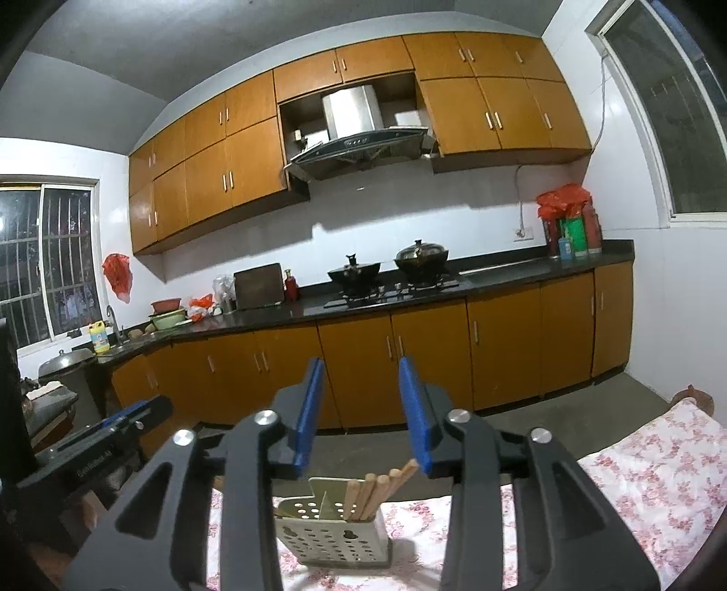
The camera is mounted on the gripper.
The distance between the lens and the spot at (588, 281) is 1.2 metres.
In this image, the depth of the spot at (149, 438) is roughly 1.2 metres.
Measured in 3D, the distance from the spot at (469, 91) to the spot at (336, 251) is 1.4 metres.
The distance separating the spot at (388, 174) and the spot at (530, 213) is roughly 1.1 metres.
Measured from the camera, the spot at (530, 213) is 1.7 metres away.
